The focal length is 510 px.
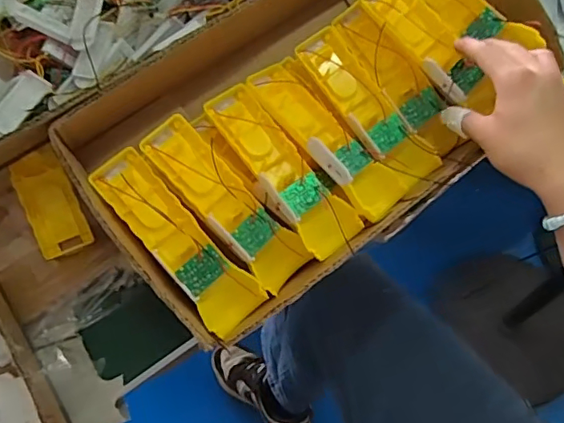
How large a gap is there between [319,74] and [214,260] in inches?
7.68

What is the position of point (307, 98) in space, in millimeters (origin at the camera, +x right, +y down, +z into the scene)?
(23, -101, 456)

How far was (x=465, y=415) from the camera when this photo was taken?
0.543m

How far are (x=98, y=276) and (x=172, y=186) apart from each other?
11.9 cm

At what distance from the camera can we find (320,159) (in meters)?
0.421

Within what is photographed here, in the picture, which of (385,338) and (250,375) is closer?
(385,338)

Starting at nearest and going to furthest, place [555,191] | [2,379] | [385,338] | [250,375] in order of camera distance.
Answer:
[555,191], [2,379], [385,338], [250,375]

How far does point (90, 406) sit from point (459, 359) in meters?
0.398

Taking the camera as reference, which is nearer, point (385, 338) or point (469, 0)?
point (469, 0)

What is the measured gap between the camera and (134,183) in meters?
0.411

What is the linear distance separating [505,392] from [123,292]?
0.416 meters

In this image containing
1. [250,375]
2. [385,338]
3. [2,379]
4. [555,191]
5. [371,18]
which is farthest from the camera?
[250,375]

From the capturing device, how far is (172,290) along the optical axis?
0.385 m

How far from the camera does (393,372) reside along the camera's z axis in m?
0.588

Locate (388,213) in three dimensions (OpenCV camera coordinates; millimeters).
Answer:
(87, 2, 415)

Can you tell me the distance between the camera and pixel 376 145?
1.445ft

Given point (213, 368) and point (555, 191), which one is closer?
point (555, 191)

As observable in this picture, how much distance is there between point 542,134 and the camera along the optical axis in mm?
357

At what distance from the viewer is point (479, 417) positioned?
1.759ft

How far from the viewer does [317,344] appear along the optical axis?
0.678 metres

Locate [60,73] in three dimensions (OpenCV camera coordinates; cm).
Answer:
(-17.9, -11.2, 42.4)

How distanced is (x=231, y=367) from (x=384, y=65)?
81.2cm

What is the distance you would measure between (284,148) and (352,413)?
1.160 feet
